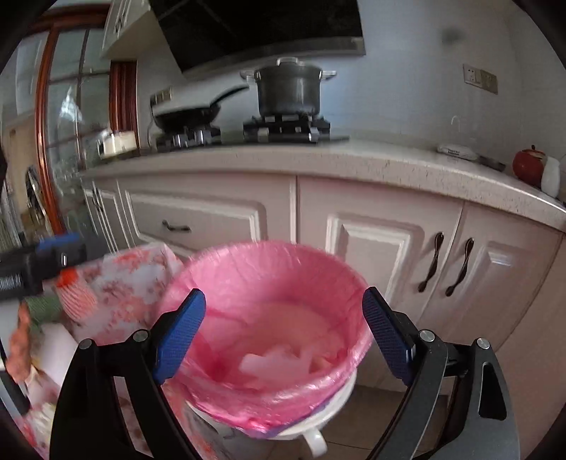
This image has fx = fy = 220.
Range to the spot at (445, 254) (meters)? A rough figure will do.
0.31
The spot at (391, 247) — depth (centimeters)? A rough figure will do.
36
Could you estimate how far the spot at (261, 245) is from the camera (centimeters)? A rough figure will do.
33
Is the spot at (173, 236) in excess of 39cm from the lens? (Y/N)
Y
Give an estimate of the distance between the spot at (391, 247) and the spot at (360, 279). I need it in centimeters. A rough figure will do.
15
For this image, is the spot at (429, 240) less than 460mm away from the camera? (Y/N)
Y
